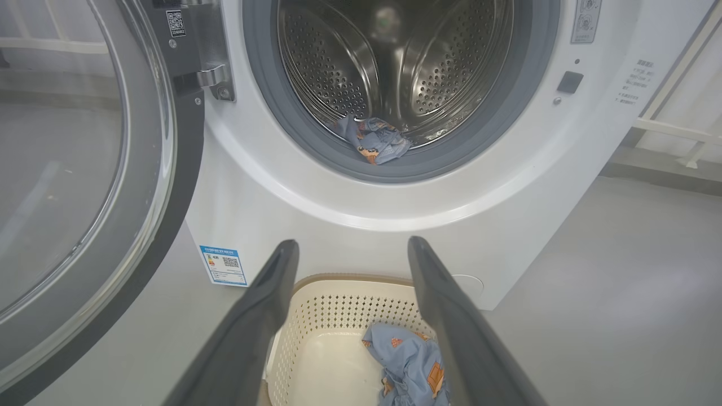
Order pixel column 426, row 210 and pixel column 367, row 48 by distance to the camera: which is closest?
pixel column 426, row 210
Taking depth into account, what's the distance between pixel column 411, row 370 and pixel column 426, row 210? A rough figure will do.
About 23 cm, straight-line.
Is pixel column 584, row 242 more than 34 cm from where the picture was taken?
Yes.
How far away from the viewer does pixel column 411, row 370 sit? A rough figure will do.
Roughly 38 cm from the viewpoint.
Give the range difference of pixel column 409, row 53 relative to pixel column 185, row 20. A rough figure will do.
35 cm.
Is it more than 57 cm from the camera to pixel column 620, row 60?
No.
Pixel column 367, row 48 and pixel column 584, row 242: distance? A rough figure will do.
They're about 83 cm apart.
